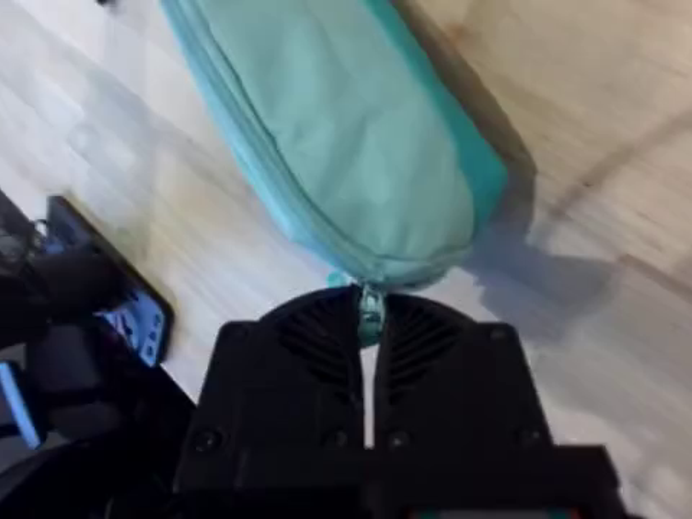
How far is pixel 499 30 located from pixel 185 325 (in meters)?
0.342

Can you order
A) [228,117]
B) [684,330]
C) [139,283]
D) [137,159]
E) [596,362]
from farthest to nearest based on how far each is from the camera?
[139,283] → [137,159] → [596,362] → [684,330] → [228,117]

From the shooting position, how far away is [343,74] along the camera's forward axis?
0.677 ft

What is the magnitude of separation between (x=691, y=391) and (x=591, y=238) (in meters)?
0.078

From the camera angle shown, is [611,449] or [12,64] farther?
[12,64]

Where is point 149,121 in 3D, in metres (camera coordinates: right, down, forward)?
(-0.156, -0.110, 0.422)

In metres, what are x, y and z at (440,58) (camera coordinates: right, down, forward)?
(0.047, -0.101, 0.261)

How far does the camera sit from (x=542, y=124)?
238 mm

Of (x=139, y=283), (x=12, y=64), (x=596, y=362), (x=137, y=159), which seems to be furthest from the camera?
(x=12, y=64)

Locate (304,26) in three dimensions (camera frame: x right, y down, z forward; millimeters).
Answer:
(-16, -93, 209)

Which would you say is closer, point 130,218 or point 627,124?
point 627,124

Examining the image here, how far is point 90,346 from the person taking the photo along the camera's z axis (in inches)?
61.38

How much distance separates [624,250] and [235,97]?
177 millimetres

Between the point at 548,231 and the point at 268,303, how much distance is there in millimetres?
210

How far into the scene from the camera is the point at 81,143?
1.616 ft

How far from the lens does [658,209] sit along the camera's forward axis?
0.714 ft

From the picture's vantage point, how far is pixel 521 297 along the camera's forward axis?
0.264 m

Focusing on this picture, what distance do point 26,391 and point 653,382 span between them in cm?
147.2

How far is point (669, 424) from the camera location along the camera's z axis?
235mm

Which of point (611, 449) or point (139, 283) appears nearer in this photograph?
point (611, 449)

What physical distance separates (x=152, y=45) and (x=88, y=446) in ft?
5.036

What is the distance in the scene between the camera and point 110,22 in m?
0.422

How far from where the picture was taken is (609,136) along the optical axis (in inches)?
8.76
